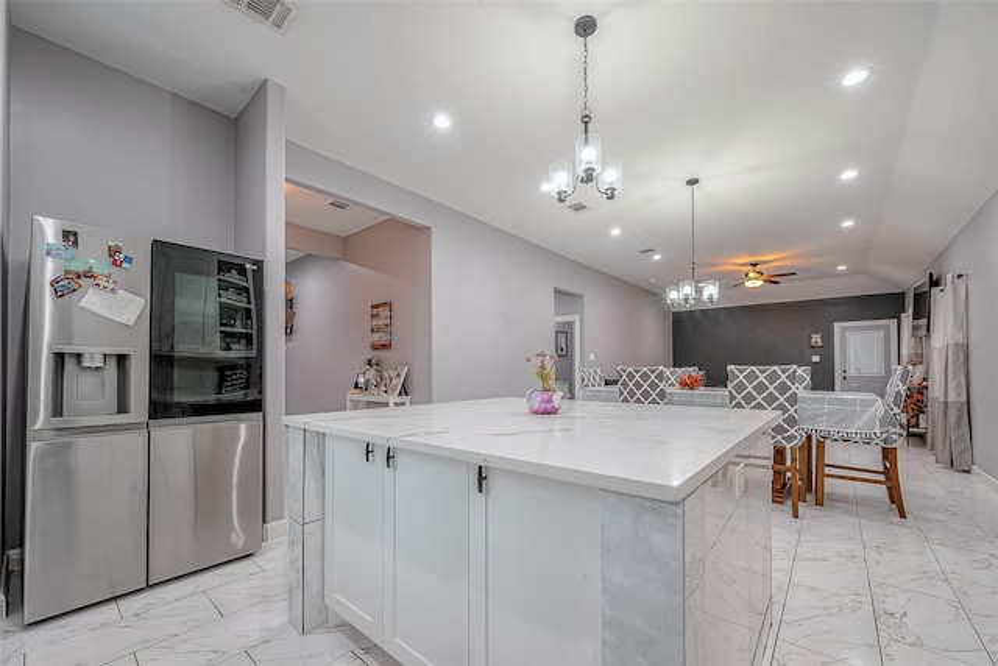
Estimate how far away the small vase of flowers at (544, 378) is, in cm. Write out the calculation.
Edges: (543, 351), (543, 415)
Real size ~ 28.3 cm
Size in pixels = 415 - 351 = 64 px
Focal length ~ 450 px
Depth = focal length * real size / size in pixels = 450 * 28.3 / 64 = 199.0 cm
